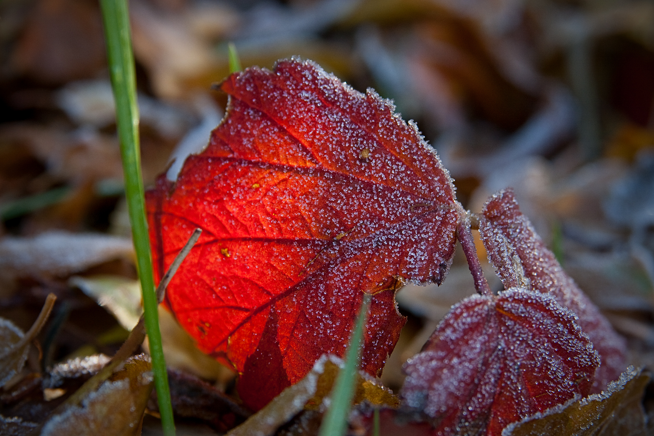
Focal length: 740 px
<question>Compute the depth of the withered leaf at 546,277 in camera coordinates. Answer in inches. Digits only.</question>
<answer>5.1</answer>
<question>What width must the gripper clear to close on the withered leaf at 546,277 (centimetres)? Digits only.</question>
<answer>1.0</answer>
